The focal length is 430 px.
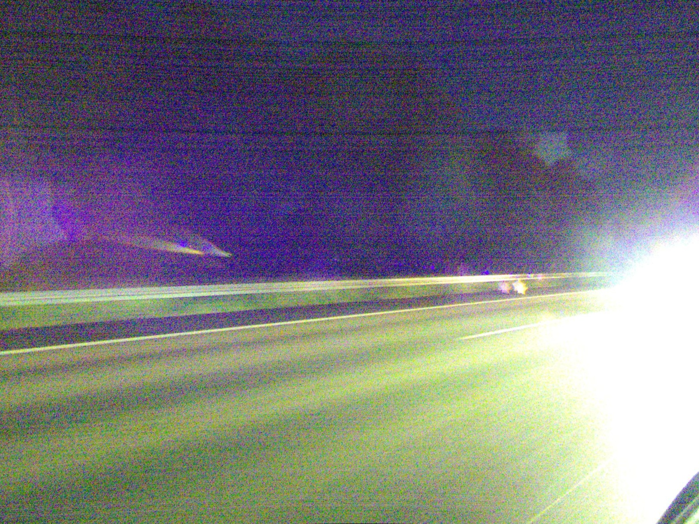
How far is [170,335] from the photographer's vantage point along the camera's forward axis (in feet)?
28.5

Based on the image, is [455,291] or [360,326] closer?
[360,326]

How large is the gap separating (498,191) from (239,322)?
24.2 meters

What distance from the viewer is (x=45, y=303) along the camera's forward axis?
10184 mm

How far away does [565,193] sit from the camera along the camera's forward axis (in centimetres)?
3825

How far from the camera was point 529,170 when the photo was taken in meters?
32.1

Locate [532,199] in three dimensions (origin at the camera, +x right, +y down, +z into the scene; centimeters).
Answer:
(1302, -428, 3033)

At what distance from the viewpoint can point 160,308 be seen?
11.8 metres

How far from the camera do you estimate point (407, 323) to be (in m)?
10.2

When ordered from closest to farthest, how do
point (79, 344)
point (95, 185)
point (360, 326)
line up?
1. point (79, 344)
2. point (360, 326)
3. point (95, 185)

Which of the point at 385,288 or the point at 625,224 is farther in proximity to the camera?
the point at 625,224

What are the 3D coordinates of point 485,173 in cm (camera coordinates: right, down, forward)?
(891, -556, 2799)

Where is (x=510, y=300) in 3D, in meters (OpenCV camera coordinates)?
(5.94, 1.37, 15.78)

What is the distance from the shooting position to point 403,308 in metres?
13.4

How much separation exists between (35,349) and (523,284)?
72.1 feet

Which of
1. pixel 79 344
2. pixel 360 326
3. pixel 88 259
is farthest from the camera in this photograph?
pixel 88 259

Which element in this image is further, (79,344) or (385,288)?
(385,288)

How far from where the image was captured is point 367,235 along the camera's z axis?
22.4m

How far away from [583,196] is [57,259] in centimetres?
3880

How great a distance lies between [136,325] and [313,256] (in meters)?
15.4

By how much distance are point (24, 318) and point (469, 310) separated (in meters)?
11.2

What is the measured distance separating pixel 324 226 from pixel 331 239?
5.99 ft

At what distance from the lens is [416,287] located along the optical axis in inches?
729
